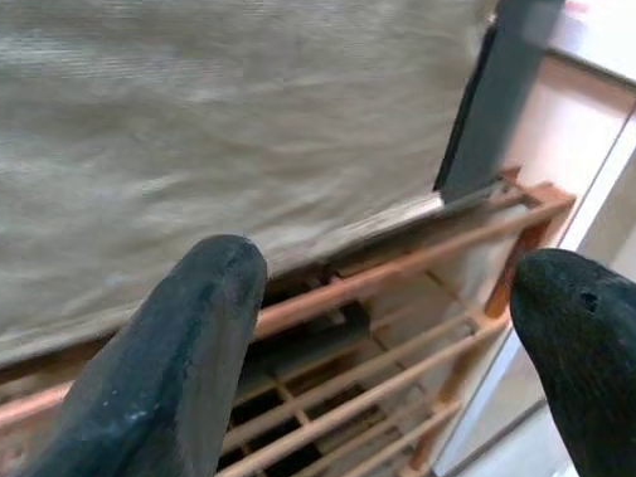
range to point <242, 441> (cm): 44.9
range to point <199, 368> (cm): 6.7
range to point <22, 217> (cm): 20.5
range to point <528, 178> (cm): 54.3
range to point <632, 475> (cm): 6.5
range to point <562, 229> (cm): 53.0
